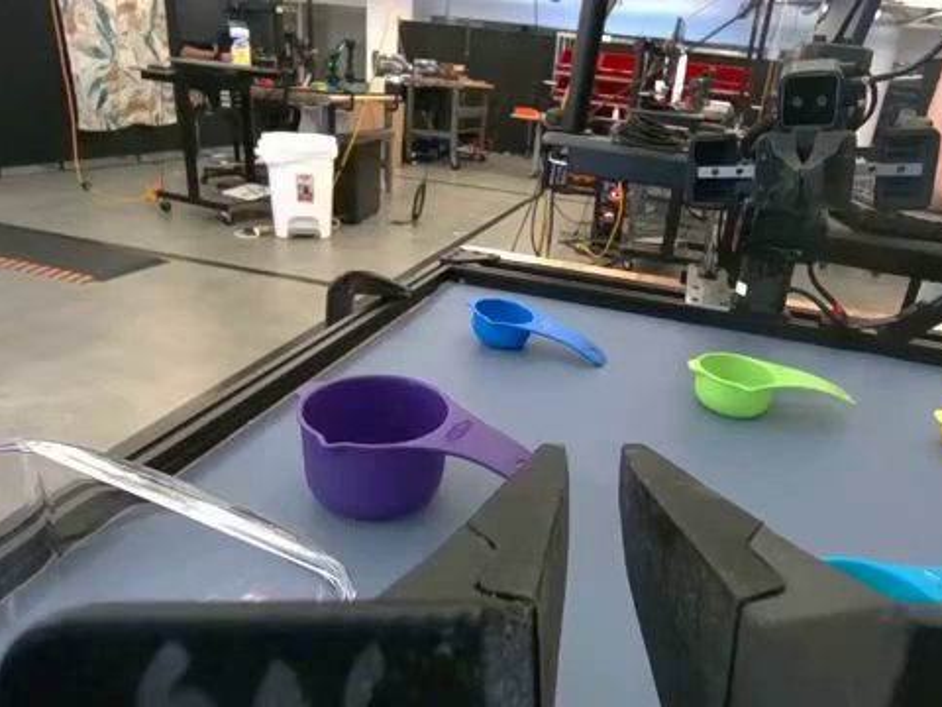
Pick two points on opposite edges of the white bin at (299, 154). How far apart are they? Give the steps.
Physical size ≈ 36.7 cm
Opposite edges: (269, 184), (332, 184)
Apparent size = 332 − 269 = 63 px
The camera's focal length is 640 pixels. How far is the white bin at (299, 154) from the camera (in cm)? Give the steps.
Distance = focal length × physical size ÷ apparent size = 640 × 36.7 ÷ 63 = 372.8 cm
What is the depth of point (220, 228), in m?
3.92
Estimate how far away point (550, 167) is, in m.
1.22
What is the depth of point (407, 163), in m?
6.00
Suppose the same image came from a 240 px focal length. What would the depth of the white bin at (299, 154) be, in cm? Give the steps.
Distance = focal length × physical size ÷ apparent size = 240 × 36.7 ÷ 63 = 139.8 cm
